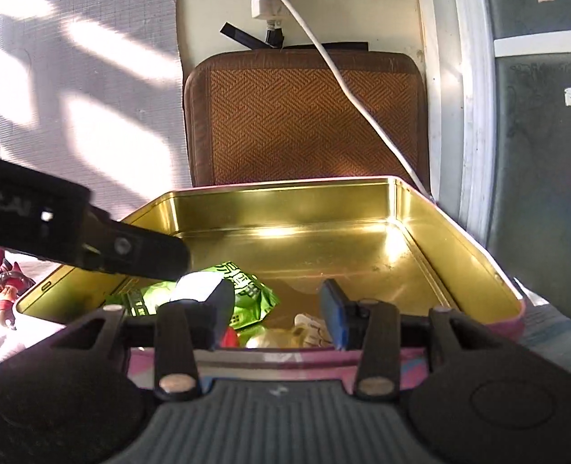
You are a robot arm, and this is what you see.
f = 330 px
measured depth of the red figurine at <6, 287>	253 millimetres.
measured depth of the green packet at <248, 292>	260 millimetres.
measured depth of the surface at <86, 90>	416 millimetres.
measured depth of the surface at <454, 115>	461 millimetres.
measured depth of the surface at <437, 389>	55 millimetres.
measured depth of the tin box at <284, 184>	419 millimetres.
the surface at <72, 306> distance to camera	220 millimetres.
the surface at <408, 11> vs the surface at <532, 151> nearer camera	The surface at <532, 151>.
